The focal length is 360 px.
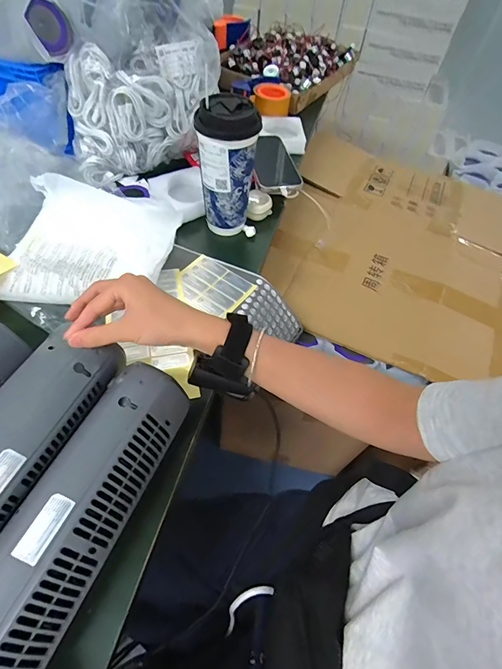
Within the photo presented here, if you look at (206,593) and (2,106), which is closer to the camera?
(206,593)

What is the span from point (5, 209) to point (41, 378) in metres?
0.358

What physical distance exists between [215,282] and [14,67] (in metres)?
0.465

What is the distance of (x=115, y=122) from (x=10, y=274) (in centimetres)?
28.5

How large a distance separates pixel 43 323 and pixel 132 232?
171mm

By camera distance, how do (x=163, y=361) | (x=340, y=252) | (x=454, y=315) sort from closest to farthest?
(x=163, y=361) < (x=454, y=315) < (x=340, y=252)

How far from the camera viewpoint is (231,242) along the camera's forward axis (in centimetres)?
58.9

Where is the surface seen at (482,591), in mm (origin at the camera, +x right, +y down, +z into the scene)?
(127, 141, 196)

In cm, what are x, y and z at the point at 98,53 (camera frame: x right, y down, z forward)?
(-21.7, -40.1, 51.1)

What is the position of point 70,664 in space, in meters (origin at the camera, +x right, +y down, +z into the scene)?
(-0.141, 0.258, 0.281)

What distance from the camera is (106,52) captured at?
50.7 cm

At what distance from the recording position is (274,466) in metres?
1.119

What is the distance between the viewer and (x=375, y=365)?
594 mm

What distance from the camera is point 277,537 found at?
0.497 m

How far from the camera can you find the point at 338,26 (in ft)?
4.536

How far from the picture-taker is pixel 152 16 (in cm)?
49.9

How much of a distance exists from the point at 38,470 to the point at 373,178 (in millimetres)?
914

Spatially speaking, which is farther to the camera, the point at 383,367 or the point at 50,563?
the point at 383,367

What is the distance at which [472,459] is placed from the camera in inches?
10.49

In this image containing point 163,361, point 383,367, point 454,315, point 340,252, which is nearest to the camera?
point 163,361

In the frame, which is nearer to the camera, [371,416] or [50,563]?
[50,563]

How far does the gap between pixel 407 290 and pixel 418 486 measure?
17.40 inches

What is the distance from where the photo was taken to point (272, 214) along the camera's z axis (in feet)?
2.022
